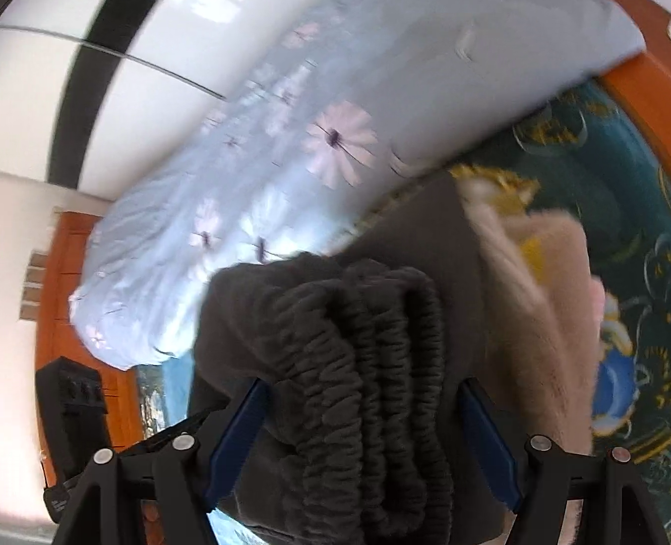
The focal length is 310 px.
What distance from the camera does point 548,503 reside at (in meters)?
0.04

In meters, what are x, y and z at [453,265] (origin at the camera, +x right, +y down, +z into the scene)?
(0.045, -0.003, 0.112)

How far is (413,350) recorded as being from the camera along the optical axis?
9.9cm

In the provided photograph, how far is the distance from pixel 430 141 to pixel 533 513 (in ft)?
1.37

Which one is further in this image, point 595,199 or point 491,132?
point 491,132

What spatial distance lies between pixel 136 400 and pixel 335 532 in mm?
1714

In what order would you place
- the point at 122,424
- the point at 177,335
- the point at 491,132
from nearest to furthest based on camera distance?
1. the point at 491,132
2. the point at 177,335
3. the point at 122,424

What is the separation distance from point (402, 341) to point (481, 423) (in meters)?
0.04

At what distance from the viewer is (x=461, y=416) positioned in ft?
0.31

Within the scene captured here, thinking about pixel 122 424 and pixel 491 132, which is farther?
pixel 122 424

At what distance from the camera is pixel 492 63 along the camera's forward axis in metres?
0.31

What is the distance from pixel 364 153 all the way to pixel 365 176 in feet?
0.12

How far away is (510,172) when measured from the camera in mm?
312

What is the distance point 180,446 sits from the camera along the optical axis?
0.216ft

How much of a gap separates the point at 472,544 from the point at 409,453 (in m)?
0.06

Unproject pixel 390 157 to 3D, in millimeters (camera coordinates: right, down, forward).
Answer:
(74, -161, 404)

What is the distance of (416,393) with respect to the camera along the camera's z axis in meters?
0.10

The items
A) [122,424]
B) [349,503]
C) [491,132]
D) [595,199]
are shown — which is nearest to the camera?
[349,503]

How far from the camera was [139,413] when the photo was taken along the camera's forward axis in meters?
1.26

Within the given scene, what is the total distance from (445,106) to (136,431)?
5.891 ft

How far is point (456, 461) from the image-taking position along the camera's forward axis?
9.4 centimetres

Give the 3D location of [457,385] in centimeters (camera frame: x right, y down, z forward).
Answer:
(4.4, 4.0, 10.0)

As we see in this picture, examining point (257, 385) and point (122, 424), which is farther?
point (122, 424)
